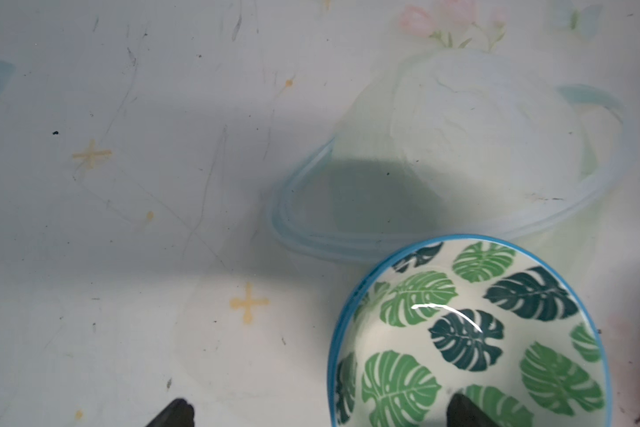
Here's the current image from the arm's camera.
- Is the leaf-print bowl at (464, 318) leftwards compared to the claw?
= no
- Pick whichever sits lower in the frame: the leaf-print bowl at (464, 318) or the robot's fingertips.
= the robot's fingertips
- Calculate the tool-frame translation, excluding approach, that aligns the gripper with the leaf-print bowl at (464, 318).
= right by 8.4 centimetres; down by 3.4 centimetres
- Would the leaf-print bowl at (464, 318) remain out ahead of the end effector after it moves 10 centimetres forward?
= no
